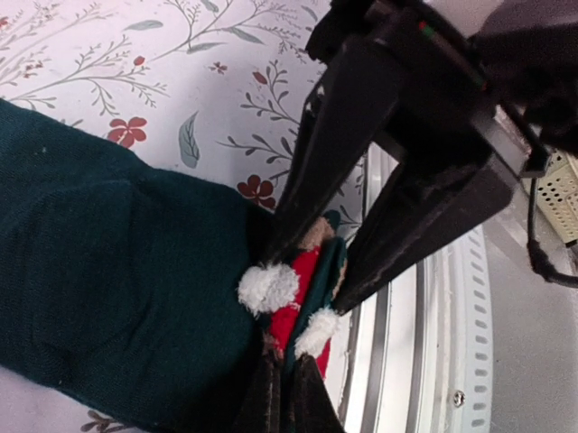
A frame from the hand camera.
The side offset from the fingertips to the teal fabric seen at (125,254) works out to 1.9 inches to the left.
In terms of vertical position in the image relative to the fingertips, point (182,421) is further down.
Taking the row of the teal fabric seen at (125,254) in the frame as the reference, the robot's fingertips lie below it.
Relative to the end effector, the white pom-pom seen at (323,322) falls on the right.
